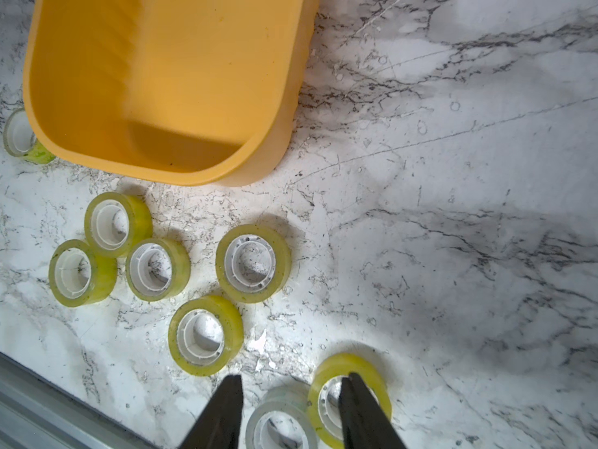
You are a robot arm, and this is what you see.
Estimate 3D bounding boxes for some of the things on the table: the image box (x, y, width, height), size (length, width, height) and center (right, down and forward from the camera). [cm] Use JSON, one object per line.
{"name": "yellow tape roll", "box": [215, 224, 76, 79], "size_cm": [5.0, 4.5, 1.8], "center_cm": [-2.8, 2.5, 18.5]}
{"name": "yellow tape roll", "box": [126, 238, 64, 64], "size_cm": [4.4, 4.2, 1.7], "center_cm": [-10.2, 3.2, 19.9]}
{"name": "yellow tape roll", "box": [84, 192, 68, 66], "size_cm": [4.8, 4.3, 1.8], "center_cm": [-13.8, 0.1, 21.0]}

